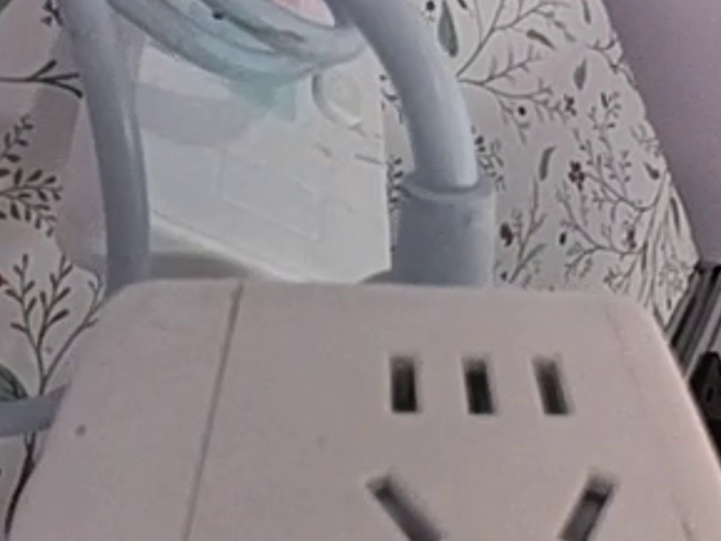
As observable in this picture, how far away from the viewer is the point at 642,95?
675mm

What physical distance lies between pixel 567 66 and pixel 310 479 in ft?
1.664

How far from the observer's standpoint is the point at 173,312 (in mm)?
81

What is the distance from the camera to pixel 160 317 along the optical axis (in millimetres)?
81

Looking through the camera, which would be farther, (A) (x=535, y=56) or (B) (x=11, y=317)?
(A) (x=535, y=56)

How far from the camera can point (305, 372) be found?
7.5cm

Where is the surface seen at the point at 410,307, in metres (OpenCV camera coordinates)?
(0.005, 0.004, 0.083)

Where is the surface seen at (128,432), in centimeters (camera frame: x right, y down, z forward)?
(-1.9, 1.3, 6.8)

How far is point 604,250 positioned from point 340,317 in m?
0.471

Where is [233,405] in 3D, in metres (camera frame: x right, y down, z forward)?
(-0.011, 0.011, 0.071)

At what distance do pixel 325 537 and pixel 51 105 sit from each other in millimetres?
235

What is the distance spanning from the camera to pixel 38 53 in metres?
0.260

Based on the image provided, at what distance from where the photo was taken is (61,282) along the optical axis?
256 millimetres

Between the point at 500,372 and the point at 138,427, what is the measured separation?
0.032m

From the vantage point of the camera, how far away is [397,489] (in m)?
0.064

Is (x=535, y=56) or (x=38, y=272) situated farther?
(x=535, y=56)

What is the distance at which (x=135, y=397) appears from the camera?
7.1 centimetres

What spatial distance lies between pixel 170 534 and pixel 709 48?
2.185 ft

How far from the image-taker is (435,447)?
6.8 centimetres

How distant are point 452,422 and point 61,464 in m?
0.033
